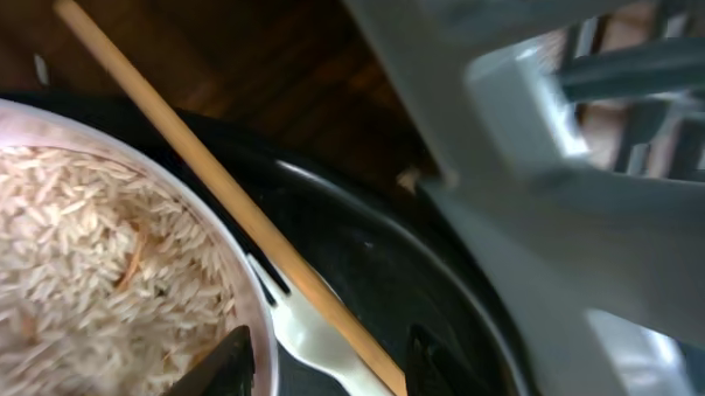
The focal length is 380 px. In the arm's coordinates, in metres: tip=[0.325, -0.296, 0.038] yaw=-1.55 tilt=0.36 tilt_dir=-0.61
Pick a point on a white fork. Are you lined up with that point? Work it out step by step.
White fork: pixel (315, 349)
Where the gripper would land: (310, 302)
Offset right in the picture ≈ 0.004 m
Offset up in the picture ≈ -0.025 m
Picture right, in the arm's axes = (cos(yaw), sin(yaw)) = (cos(-1.55), sin(-1.55)) = (0.021, -1.000)
Picture up, in the arm's axes = (-sin(yaw), cos(yaw)) = (1.000, 0.021)
Move = offset right · picture right + offset up · picture up = 0.004 · (0.021, -1.000) + (-0.025) · (1.000, 0.021) = (-0.025, -0.005) m
Target = tip + move = (0.325, -0.296) + (-0.025, -0.005) = (0.300, -0.301) m
Distance to move = √((-0.025)² + (-0.005)²) = 0.025 m
Lined up (within 0.02 m)? 0.025 ≥ 0.02, so no
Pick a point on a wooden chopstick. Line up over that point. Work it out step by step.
Wooden chopstick: pixel (238, 201)
Where the gripper would land: (310, 302)
Offset right in the picture ≈ -0.020 m
Offset up in the picture ≈ 0.032 m
Picture right, in the arm's axes = (cos(yaw), sin(yaw)) = (cos(-1.55), sin(-1.55)) = (0.021, -1.000)
Picture up, in the arm's axes = (-sin(yaw), cos(yaw)) = (1.000, 0.021)
Move = offset right · picture right + offset up · picture up = -0.020 · (0.021, -1.000) + 0.032 · (1.000, 0.021) = (0.032, 0.021) m
Target = tip + move = (0.325, -0.296) + (0.032, 0.021) = (0.357, -0.275) m
Distance to move = √(0.032² + 0.021²) = 0.038 m
Lined up already (within 0.02 m)? 0.038 ≥ 0.02, so no
